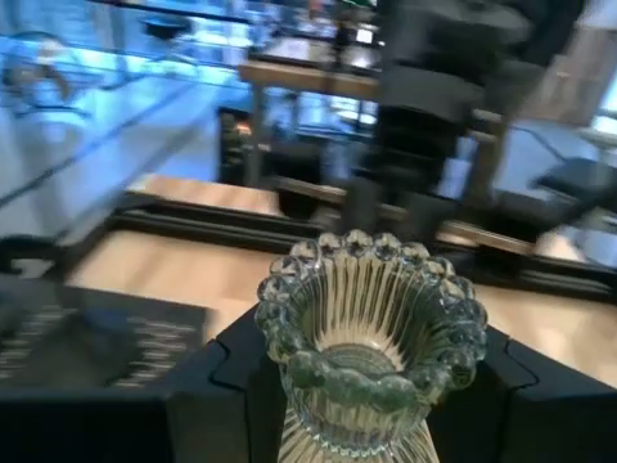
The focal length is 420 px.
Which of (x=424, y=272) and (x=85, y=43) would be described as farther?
(x=85, y=43)

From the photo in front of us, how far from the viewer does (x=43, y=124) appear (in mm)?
3327

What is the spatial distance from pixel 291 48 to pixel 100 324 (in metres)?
2.068

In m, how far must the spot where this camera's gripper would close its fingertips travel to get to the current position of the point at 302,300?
0.037

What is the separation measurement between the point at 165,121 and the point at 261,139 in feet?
6.740

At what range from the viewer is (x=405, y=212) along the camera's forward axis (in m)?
0.265

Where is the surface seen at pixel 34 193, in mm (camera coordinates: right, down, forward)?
(-1602, -221, 2428)

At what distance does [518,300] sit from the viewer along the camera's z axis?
569 millimetres

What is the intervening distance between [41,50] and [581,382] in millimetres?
4450

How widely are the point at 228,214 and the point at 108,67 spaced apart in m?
4.661

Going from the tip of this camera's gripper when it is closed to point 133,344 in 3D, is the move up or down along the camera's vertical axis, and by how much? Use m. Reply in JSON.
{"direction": "down", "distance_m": 0.052}

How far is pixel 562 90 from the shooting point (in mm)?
4128

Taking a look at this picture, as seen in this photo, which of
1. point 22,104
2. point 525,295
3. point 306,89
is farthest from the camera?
point 22,104

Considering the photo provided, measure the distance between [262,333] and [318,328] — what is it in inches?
0.41

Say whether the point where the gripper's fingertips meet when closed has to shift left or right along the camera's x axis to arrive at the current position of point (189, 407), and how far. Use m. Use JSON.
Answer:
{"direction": "left", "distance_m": 0.022}

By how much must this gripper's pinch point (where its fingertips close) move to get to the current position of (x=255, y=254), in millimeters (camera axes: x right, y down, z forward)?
(-88, 12, 491)

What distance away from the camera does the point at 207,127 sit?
365.0 centimetres

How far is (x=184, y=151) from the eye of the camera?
10.345ft

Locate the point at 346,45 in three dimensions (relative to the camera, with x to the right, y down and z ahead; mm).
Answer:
(188, -922, 2066)

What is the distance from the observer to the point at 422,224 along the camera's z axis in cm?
26.5

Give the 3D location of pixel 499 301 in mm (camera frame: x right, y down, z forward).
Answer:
(260, 95, 561)

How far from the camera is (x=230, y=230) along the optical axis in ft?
2.033

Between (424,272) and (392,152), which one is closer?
(424,272)

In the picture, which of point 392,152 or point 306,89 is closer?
point 392,152

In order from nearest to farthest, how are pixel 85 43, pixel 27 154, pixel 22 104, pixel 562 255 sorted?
1. pixel 562 255
2. pixel 27 154
3. pixel 22 104
4. pixel 85 43

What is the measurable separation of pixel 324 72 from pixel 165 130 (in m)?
2.106

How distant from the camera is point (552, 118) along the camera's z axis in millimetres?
4271
